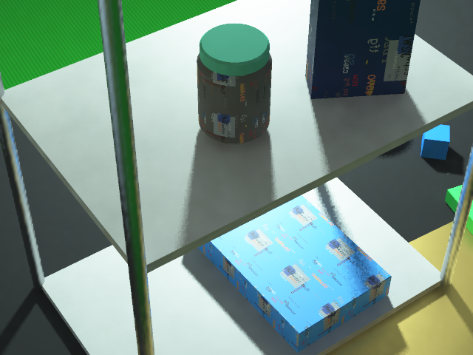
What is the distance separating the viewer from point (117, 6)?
57.8cm

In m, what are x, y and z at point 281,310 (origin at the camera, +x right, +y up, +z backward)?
(0.051, -0.150, -1.053)

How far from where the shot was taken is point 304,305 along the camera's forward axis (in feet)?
3.47

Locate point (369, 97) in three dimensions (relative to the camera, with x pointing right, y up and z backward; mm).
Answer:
(132, 79, -923)

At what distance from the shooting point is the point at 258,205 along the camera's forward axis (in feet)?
2.68

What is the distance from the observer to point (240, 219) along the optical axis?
0.81 m

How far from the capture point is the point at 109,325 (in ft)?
3.55

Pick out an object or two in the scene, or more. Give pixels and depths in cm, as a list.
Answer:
- box [298,271]: 109.4 cm

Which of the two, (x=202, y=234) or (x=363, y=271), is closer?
(x=202, y=234)

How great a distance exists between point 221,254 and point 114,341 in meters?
0.16

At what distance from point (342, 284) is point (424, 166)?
0.953 ft

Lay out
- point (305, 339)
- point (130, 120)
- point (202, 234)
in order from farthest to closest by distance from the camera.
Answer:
point (305, 339) → point (202, 234) → point (130, 120)

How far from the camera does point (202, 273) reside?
113.8 centimetres

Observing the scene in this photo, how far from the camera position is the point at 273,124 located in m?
0.89

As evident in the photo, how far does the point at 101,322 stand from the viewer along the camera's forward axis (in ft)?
3.56

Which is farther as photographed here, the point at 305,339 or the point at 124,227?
the point at 305,339

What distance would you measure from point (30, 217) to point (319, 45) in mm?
393

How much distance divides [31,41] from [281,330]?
1871mm
